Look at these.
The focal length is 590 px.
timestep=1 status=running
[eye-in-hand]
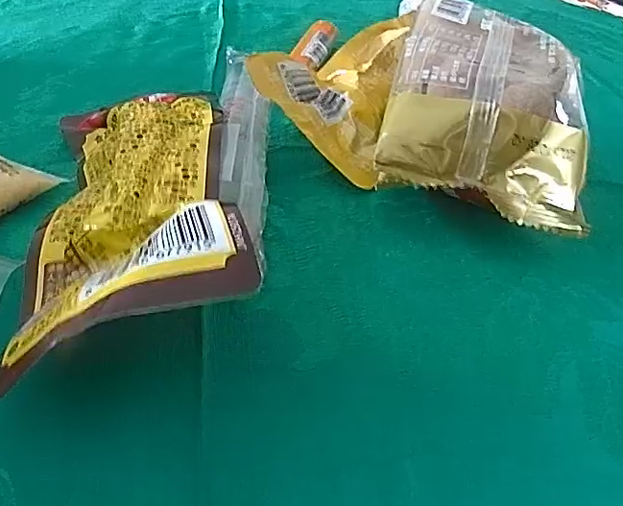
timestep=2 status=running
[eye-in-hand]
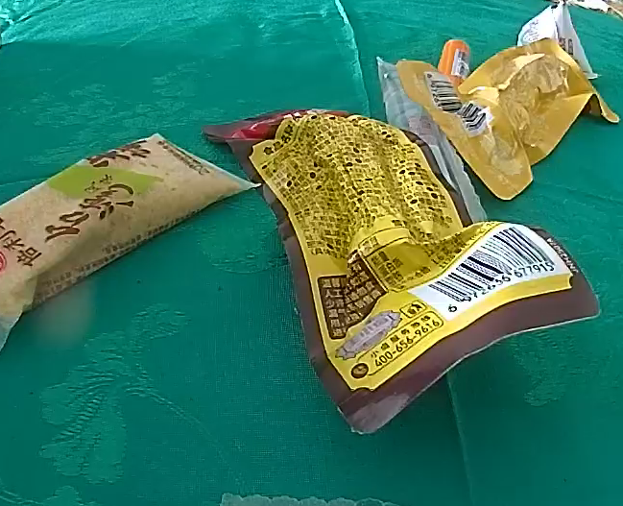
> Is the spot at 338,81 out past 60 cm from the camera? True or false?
False
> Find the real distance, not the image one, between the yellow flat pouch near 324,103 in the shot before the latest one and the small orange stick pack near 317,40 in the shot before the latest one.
9 cm
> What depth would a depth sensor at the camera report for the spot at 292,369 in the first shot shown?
14 cm
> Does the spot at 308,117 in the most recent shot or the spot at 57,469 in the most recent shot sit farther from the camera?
The spot at 308,117 in the most recent shot
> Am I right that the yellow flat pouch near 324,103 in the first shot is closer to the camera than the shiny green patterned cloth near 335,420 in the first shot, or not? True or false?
False
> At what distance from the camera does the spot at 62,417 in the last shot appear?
13 cm
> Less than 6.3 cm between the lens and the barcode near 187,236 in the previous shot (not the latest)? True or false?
False
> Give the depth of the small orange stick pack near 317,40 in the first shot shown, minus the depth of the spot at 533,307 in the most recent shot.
17 cm
